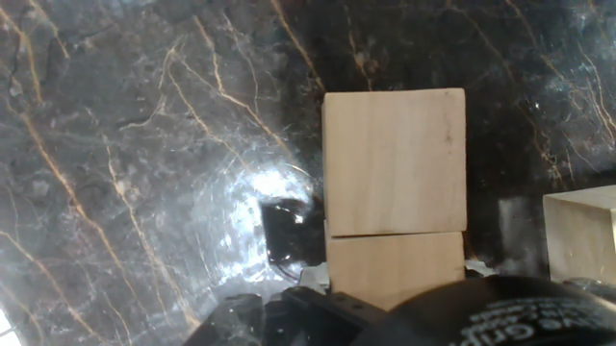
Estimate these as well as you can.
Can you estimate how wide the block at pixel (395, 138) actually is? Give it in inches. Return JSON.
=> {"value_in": 2.3}
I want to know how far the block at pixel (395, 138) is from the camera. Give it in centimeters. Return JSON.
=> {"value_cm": 18.2}
